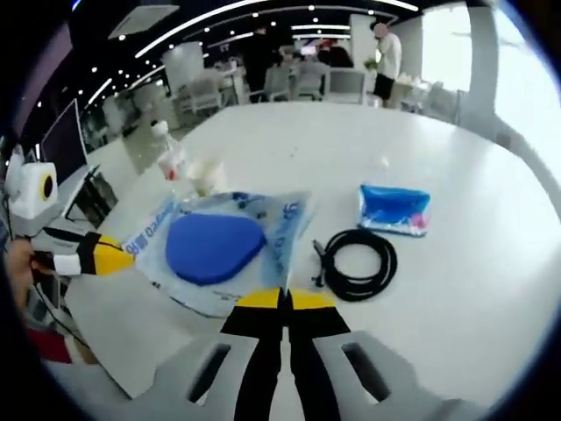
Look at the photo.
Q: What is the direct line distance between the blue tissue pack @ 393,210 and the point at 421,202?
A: 0.054 meters
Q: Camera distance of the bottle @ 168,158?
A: 0.281 meters
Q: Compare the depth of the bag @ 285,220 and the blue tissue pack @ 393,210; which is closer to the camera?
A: the bag
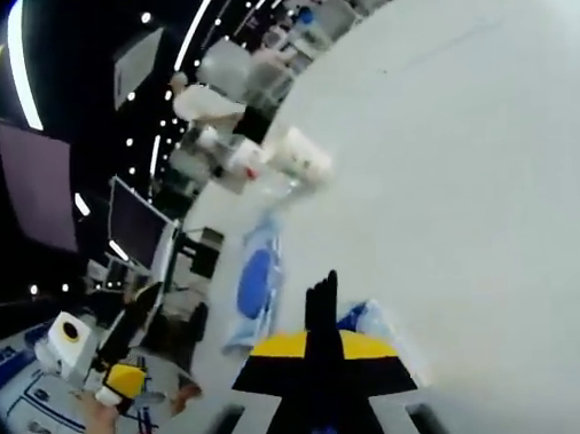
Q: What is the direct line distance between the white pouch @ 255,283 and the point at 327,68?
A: 0.645 meters
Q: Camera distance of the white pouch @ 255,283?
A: 0.336 meters
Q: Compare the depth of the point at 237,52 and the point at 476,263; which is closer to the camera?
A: the point at 476,263
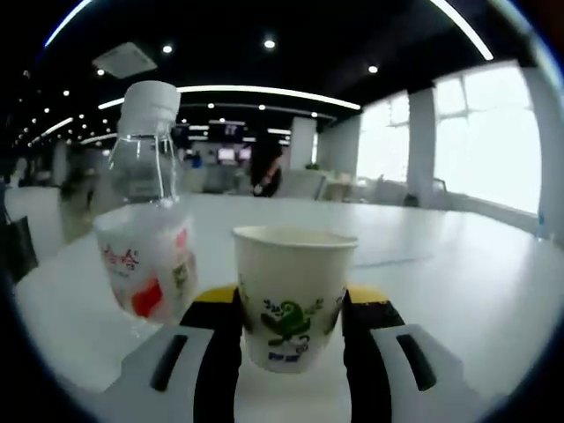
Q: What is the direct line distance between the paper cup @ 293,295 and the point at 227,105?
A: 5.361 meters
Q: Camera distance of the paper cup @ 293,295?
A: 0.070 meters
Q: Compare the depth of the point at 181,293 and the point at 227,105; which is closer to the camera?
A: the point at 181,293
